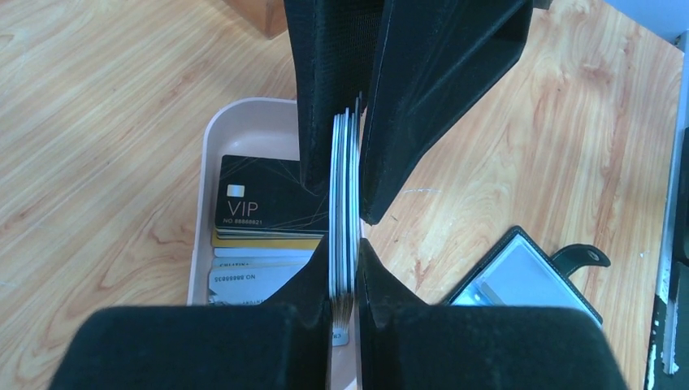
1. how much further back is the spot at 271,234 compared to the spot at 364,188
Answer in a sentence.
The spot at 271,234 sits 13.1 cm further back.
2. Please tell me the depth of the spot at 42,71 as seen from the camera. Tell me briefly.
25.4 cm.
3. Where along the depth axis is the spot at 648,311, counting from the camera? Tell me briefly.
30.8 cm.
